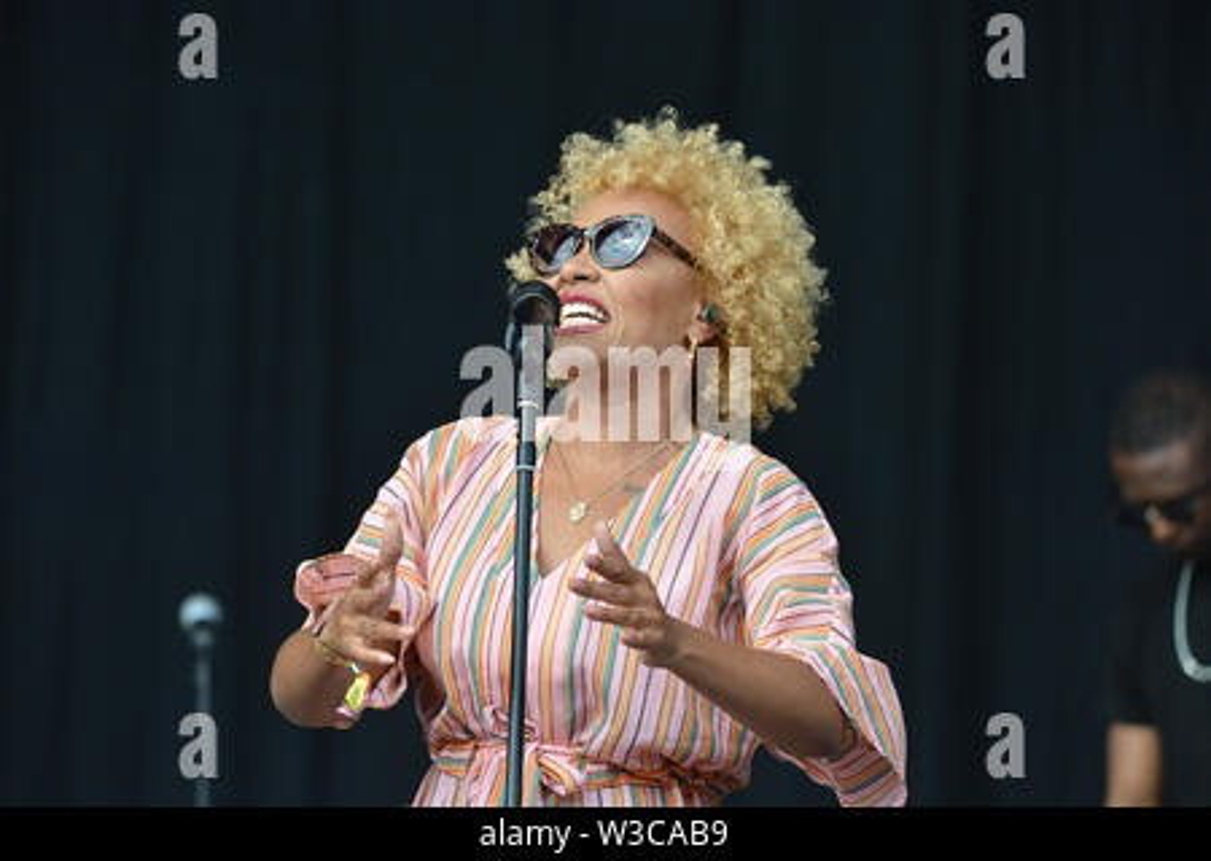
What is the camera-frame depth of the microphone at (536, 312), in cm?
395.5
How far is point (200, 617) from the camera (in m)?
7.13
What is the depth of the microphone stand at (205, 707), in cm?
714.1
